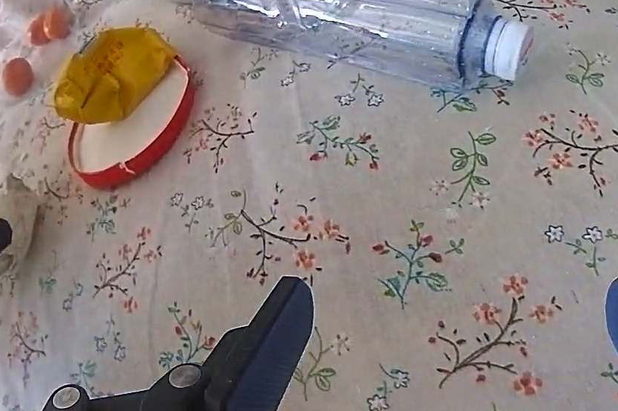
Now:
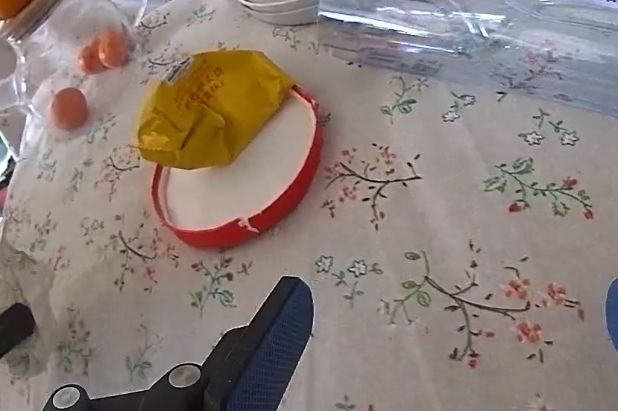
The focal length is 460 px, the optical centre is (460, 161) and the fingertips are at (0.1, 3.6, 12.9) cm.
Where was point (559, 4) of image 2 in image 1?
out of view
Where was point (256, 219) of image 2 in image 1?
[131, 162]
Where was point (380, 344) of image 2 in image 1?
[203, 262]
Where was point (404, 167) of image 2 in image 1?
[245, 123]
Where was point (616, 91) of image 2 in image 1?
[414, 58]
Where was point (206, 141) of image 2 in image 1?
[103, 101]
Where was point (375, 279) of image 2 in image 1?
[207, 211]
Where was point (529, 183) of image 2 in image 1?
[332, 137]
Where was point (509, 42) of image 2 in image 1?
[326, 20]
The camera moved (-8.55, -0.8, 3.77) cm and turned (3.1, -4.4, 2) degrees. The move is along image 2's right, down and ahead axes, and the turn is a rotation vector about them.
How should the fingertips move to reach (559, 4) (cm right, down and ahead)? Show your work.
Same point in image 1: out of view, so can't triangulate
Estimated depth ≈ 20.8 cm
Right of the camera ≈ 4.7 cm
Down from the camera ≈ -7.6 cm
From the fingertips = (right, down, depth) - fingertips = (4.7, -7.6, 20.8) - (0.1, 3.6, 12.9) = (4.6, -11.2, 7.9) cm
Between the fingers? no
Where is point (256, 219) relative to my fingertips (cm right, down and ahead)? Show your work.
Same point in image 1: (131, 162)
Lens distortion: too large to triangulate
Estimated depth ≈ 21.3 cm
Right of the camera ≈ -10.3 cm
Down from the camera ≈ 2.9 cm
From the fingertips = (right, down, depth) - fingertips = (-10.3, 2.9, 21.3) - (0.1, 3.6, 12.9) = (-10.4, -0.7, 8.4) cm
Between the fingers? no
